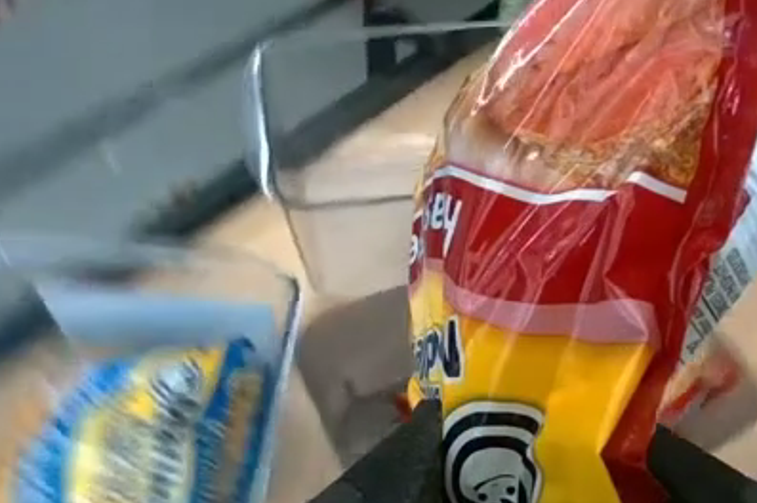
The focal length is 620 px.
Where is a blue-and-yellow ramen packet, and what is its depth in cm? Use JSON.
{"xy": [134, 463], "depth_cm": 25.2}
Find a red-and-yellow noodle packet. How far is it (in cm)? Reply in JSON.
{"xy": [582, 201], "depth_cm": 8.2}
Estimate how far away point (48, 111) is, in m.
1.672
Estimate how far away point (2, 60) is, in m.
1.774
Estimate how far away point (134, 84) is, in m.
1.776
